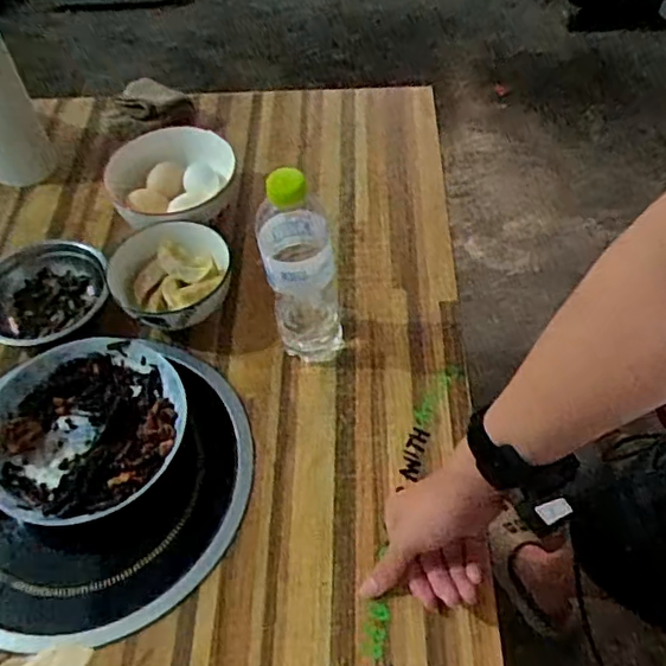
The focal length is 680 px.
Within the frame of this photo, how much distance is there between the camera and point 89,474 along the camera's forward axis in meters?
0.64

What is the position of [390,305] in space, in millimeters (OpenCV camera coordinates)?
(64, -31, 760)

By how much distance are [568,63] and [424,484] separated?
2.10m

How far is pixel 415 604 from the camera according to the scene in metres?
0.56

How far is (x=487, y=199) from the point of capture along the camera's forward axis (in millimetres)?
2004

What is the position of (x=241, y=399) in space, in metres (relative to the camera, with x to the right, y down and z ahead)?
(-0.094, 0.069, 0.703)

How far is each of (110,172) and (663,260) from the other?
0.66m

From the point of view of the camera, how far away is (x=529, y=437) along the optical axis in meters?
0.46

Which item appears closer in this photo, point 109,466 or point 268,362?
point 109,466

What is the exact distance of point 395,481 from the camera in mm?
635

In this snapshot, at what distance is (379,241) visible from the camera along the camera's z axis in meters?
0.80

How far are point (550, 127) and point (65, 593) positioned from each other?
2029 millimetres

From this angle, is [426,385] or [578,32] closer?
[426,385]

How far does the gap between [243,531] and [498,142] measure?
176.5 centimetres

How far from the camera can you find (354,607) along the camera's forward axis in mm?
571

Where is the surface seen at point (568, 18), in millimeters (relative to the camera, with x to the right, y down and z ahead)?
(781, -1045, 2271)

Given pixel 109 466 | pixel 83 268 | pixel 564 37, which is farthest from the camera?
pixel 564 37

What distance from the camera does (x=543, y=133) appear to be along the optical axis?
2167 mm

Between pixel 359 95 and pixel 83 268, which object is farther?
pixel 359 95

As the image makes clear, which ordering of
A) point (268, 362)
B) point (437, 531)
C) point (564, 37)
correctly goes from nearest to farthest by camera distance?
point (437, 531) < point (268, 362) < point (564, 37)

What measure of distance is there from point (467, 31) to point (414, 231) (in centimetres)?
152.9

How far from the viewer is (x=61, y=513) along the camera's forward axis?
1.992 ft

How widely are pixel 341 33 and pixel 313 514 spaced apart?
2.11 metres
